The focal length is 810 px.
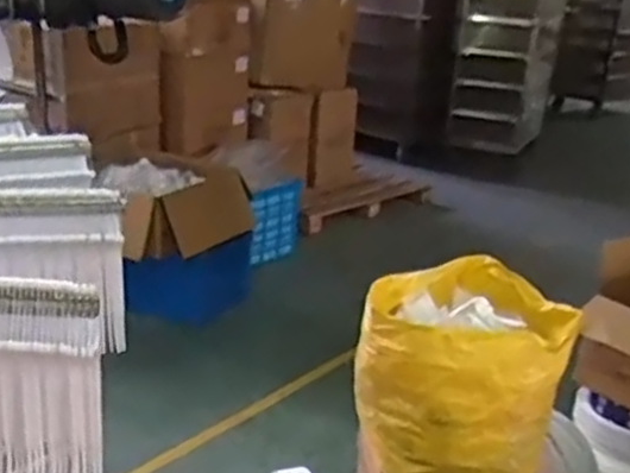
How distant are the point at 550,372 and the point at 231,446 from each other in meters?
1.253

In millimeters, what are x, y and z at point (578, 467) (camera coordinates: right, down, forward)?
(664, 585, 2031)

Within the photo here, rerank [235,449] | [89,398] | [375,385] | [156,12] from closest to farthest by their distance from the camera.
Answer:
[89,398] < [156,12] < [375,385] < [235,449]

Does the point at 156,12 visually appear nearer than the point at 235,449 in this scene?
Yes

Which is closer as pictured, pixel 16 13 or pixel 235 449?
pixel 16 13

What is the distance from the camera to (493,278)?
1656 mm

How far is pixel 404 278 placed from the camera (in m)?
1.625

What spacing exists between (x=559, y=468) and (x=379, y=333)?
923 mm

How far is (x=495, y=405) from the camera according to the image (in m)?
1.339

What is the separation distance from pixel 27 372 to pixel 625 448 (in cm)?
212.3

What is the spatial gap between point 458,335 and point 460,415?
0.470 ft

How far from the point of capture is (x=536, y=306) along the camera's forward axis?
5.205 ft

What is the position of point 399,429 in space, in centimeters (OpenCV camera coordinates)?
(14.7, 33.6, 138.8)

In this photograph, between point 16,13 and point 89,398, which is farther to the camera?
point 16,13

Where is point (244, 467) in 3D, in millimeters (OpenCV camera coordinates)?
(-200, 657, 2241)

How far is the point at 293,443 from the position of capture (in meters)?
2.363

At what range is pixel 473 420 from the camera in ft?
4.409

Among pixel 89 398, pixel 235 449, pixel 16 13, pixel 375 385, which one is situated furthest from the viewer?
pixel 235 449

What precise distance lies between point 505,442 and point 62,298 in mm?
1230

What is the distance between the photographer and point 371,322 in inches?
54.15

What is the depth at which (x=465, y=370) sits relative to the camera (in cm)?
132.8

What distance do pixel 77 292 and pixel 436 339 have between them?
1.117 metres

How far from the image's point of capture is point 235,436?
2.412 meters
